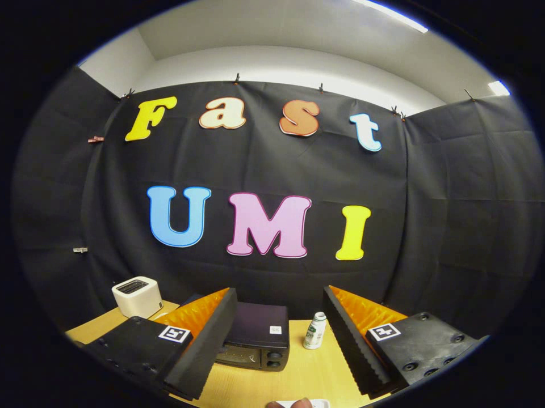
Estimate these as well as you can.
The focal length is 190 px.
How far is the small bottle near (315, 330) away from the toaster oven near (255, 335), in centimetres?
19.5 cm
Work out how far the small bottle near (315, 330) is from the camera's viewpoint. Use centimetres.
42.4 cm
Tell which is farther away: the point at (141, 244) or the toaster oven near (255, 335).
the point at (141, 244)
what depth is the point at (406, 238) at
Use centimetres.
82.1 cm
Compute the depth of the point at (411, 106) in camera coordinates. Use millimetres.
1004 mm
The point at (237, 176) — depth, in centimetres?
81.6 cm
